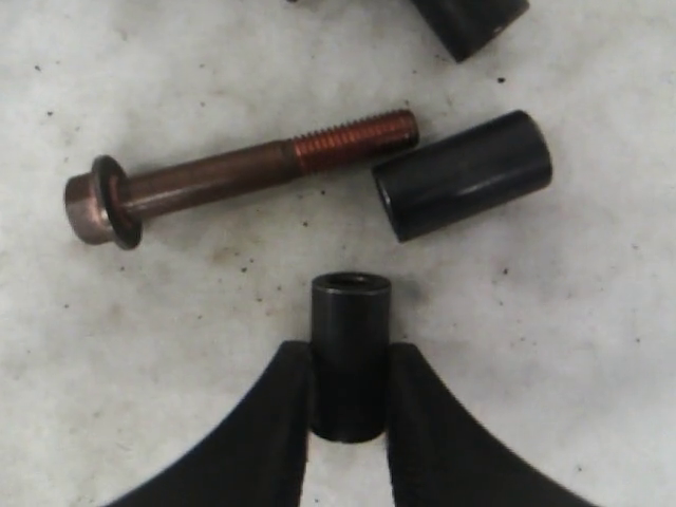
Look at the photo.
**Question:** What is the position of the copper bolt expressed in the camera frame? Axes: x right, y down, z forward. Answer in cm.
**Answer:** (-2.1, -1.1, 11.0)

